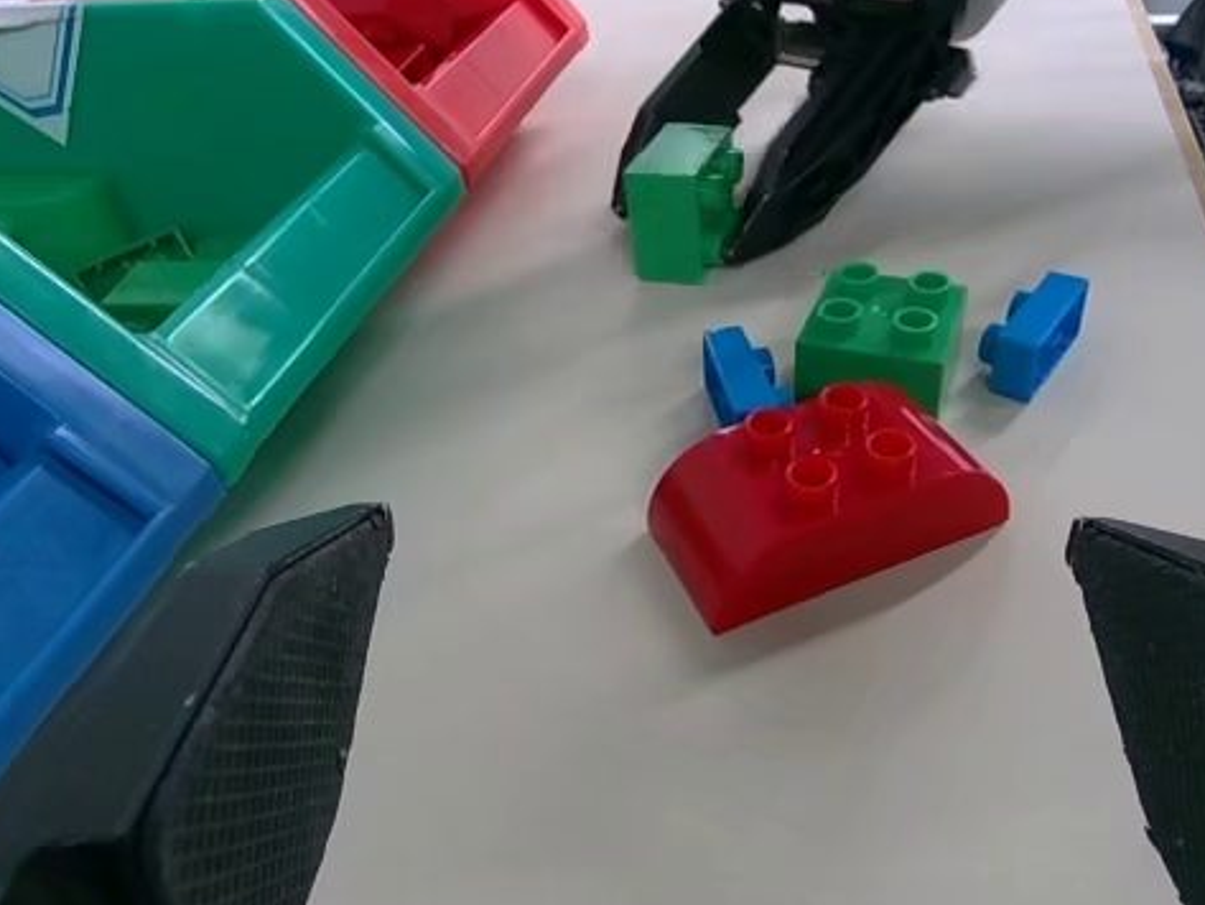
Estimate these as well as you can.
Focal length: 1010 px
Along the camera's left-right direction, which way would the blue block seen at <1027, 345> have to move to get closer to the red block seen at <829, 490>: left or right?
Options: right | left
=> left
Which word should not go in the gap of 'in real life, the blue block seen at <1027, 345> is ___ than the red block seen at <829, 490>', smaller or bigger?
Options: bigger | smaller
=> bigger
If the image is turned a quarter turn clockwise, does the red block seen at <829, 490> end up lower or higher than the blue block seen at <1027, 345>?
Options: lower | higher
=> higher
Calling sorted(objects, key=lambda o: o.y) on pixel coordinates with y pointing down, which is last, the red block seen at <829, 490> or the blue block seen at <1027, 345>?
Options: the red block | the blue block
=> the red block
